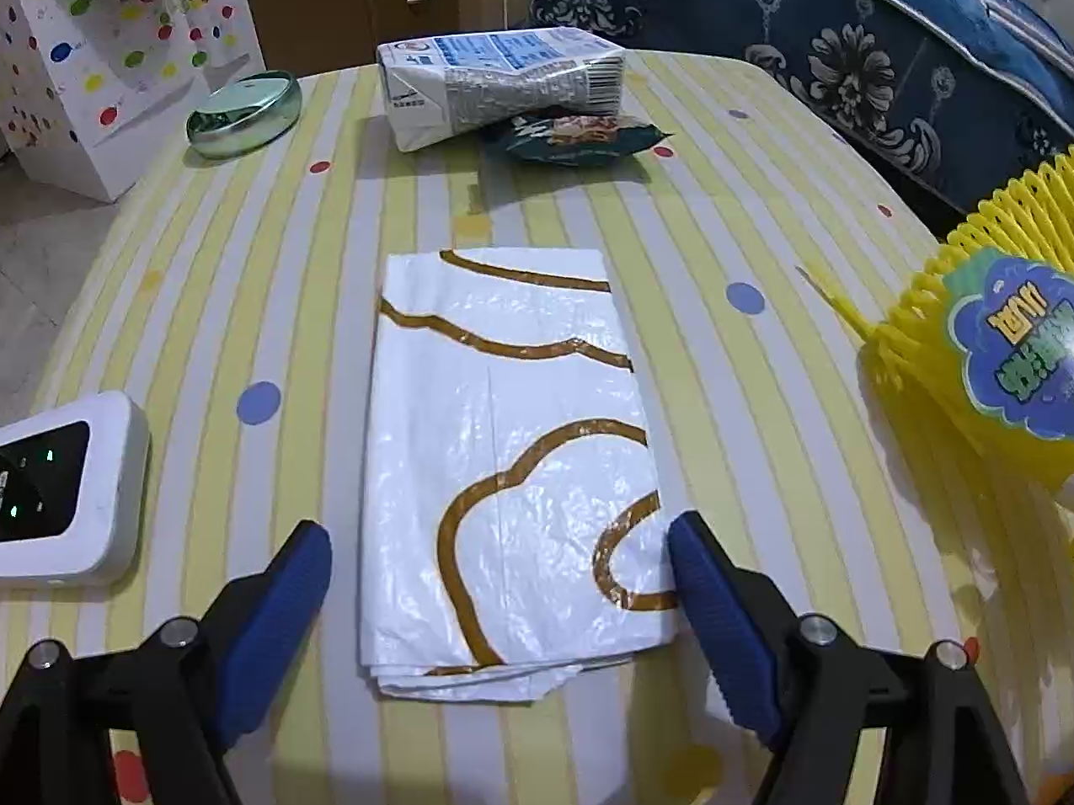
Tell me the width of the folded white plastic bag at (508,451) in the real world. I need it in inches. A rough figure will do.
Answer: Just about 3 inches.
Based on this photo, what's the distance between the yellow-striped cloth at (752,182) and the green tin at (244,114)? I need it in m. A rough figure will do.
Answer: About 0.26 meters, straight-line.
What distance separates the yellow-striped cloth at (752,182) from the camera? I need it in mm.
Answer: Estimated at 205 millimeters.
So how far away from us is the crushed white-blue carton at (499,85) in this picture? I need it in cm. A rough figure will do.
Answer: I'd say 18 centimeters.
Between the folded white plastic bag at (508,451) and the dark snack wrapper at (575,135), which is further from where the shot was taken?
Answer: My answer is the dark snack wrapper.
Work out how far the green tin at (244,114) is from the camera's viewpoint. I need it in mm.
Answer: The green tin at (244,114) sits about 221 millimeters away.
